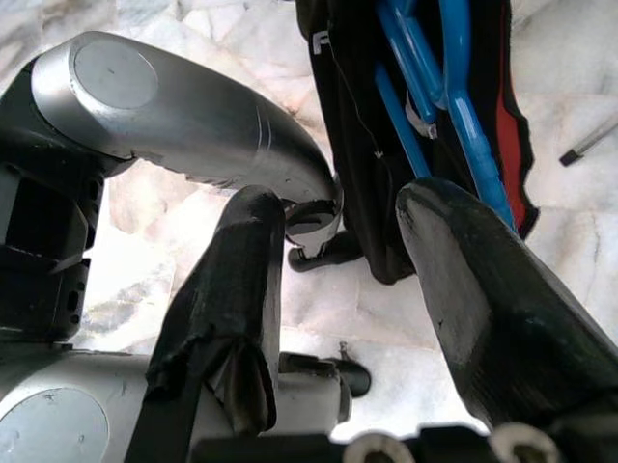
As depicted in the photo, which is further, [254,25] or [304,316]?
[254,25]

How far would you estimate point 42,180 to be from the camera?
0.231 meters

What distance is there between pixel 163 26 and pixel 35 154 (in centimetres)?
115.9

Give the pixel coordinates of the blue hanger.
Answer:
[446,87]

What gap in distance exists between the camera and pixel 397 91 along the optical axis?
254 millimetres

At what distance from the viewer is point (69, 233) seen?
23.8cm

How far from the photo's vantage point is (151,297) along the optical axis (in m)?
0.880

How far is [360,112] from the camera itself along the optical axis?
0.278 metres

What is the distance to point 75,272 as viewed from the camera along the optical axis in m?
0.246

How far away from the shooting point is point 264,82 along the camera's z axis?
1.012 m

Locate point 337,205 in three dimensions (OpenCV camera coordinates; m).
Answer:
(0.032, -0.025, 0.484)

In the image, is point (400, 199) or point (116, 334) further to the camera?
point (116, 334)

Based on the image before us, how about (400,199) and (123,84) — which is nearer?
(400,199)

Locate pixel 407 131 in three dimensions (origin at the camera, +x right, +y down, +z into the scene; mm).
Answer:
(62, -61, 254)

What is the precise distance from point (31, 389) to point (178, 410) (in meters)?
0.163

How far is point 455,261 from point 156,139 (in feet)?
0.841

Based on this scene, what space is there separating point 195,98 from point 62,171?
0.103 metres

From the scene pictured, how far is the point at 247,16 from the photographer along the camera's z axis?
111.8cm
